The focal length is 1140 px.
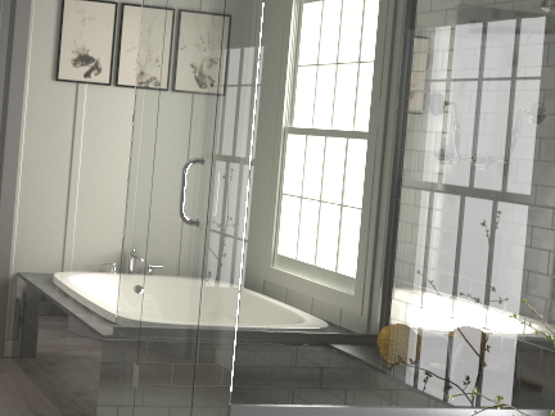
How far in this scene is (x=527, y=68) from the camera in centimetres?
378

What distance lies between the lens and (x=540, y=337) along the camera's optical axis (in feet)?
12.8

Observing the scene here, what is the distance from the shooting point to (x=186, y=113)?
393 centimetres

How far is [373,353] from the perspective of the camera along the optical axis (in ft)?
12.0

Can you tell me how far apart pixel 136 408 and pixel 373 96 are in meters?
1.52

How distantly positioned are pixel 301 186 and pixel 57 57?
9.59ft

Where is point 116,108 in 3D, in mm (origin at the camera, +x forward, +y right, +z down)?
(6187, -881, -546)

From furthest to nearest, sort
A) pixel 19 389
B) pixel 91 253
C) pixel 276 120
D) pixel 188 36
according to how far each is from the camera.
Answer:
pixel 91 253, pixel 19 389, pixel 188 36, pixel 276 120

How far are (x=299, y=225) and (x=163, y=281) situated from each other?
756mm

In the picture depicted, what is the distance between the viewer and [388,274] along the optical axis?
3.64 meters

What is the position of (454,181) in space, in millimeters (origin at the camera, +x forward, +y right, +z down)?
(3707, 546, -86)

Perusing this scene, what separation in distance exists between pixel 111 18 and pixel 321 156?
2.93 meters

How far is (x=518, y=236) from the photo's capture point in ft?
12.5

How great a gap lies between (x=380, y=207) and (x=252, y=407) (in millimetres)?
730

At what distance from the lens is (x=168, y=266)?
401 centimetres

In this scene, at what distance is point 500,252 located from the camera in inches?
150

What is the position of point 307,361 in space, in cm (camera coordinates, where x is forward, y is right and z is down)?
(355, 9, 47)

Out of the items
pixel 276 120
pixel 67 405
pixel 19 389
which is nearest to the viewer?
pixel 276 120

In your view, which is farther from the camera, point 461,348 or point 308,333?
point 461,348

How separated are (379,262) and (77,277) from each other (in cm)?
266

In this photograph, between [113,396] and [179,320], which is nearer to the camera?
[179,320]

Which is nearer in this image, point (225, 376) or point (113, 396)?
point (225, 376)

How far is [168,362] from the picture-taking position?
396 centimetres
